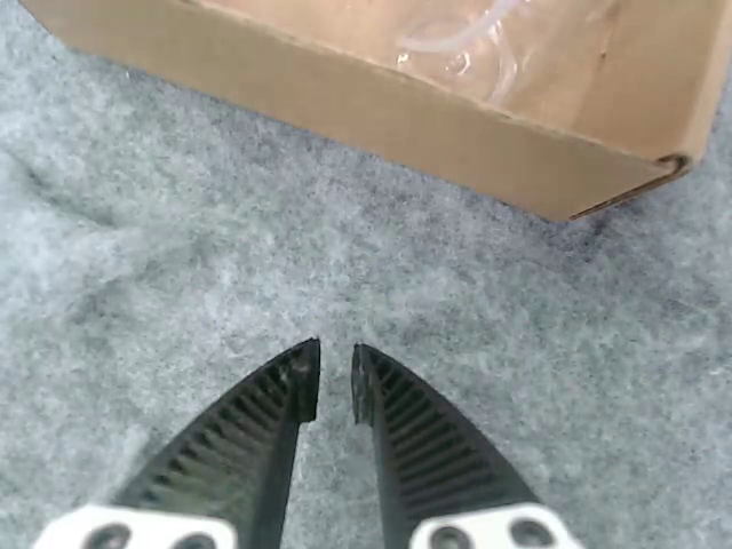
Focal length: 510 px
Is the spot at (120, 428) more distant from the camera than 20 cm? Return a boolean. false
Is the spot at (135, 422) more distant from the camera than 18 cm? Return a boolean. false
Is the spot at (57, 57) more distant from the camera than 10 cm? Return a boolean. true
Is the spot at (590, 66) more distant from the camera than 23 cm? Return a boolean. false
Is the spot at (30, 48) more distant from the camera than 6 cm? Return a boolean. true
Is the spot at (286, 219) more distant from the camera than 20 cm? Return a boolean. false
